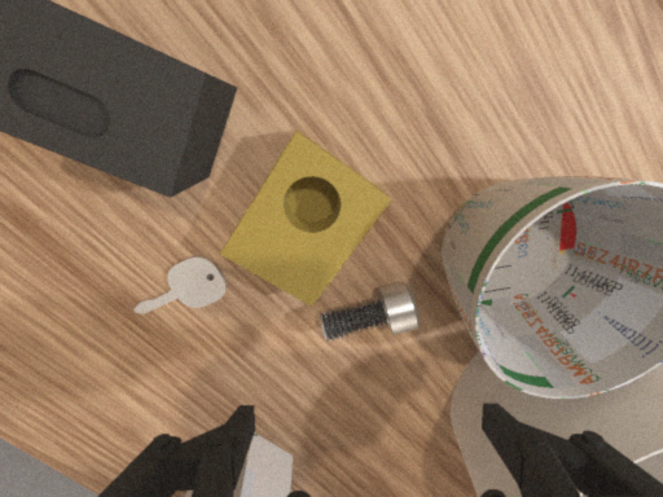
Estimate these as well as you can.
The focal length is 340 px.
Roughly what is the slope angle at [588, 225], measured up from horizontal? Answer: about 77 deg
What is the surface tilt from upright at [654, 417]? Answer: about 1 deg
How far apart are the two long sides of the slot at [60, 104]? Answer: about 0.5 inches
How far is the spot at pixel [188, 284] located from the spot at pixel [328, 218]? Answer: about 3.1 inches
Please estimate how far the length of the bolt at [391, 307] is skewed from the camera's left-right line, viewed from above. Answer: about 15 deg
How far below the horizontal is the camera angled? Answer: about 69 deg
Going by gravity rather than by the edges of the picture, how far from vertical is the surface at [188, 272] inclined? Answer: about 90 deg
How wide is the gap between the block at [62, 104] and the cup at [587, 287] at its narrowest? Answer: about 4.2 inches
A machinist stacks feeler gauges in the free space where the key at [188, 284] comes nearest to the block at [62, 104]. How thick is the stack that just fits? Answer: about 1.6 inches
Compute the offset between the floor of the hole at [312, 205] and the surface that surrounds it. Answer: about 0.7 inches
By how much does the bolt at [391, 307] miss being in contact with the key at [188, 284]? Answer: about 2.0 inches
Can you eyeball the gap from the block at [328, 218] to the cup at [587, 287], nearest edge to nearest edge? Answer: about 1.3 inches
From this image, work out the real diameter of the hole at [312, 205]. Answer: about 0.9 inches
